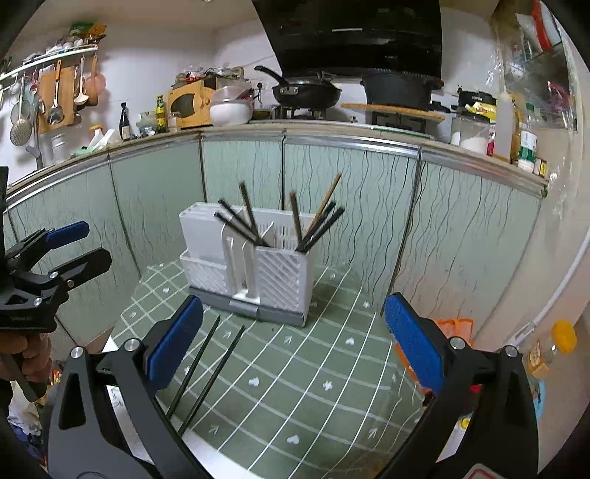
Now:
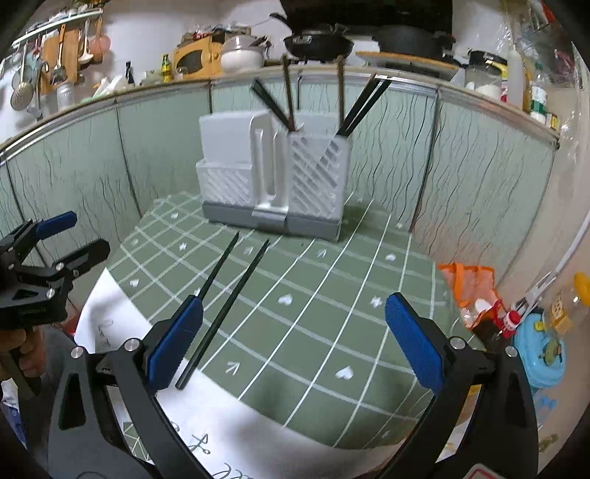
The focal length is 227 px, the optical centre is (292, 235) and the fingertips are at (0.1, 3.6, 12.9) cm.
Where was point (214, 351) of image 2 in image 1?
[200, 417]
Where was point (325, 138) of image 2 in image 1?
[285, 252]
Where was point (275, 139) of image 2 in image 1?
[244, 249]
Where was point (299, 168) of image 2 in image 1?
[265, 274]
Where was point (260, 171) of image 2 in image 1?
[234, 271]
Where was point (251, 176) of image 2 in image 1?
[226, 274]
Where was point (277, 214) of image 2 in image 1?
[251, 305]
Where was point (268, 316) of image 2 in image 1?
[240, 394]
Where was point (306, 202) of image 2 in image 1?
[274, 298]
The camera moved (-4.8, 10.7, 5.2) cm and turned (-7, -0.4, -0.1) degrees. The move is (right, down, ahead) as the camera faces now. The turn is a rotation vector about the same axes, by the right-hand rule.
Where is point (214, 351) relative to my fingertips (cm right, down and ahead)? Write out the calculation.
Same point in image 1: (200, 417)
Lens distortion: too large to triangulate
Depth by eye: about 20.1 cm
Right of the camera: about -8.0 cm
Down from the camera: about 11.9 cm
From the fingertips = (right, down, depth) - fingertips = (-8.0, 11.9, 20.1) - (0.1, 3.6, 12.9) = (-8.1, 8.3, 7.2) cm
Is that point where the fingertips would close? no
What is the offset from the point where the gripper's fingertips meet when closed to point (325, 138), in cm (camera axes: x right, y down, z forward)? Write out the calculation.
Same point in image 1: (285, 252)
Lens distortion: too large to triangulate
Depth by eye: about 26.2 cm
Right of the camera: about 4.0 cm
Down from the camera: about -12.1 cm
From the fingertips = (right, down, depth) - fingertips = (4.0, -12.1, 26.2) - (0.1, 3.6, 12.9) = (3.9, -15.7, 13.3) cm
Is that point where the fingertips would close? no
